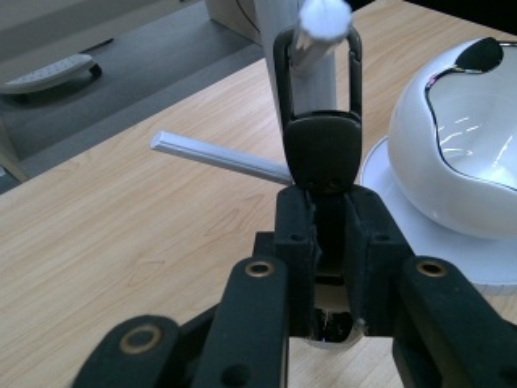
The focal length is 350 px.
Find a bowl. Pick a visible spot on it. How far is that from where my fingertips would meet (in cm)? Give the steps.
Where the fingertips would meet: pixel (319, 217), depth ≈ 11.4 cm
Bowl: pixel (501, 157), depth ≈ 27.3 cm
Forward = object depth - fingertip depth = 27.3 - 11.4 = 15.9 cm
Right of the fingertips ≈ 15.7 cm
Down from the fingertips ≈ -3.6 cm
Total distance = sqrt(forward^2 + right^2 + down^2) = sqrt(15.9^2 + 15.7^2 + (-3.6)^2) = 22.6 cm
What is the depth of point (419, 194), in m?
0.22
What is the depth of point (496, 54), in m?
0.21
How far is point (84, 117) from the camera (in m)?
1.52
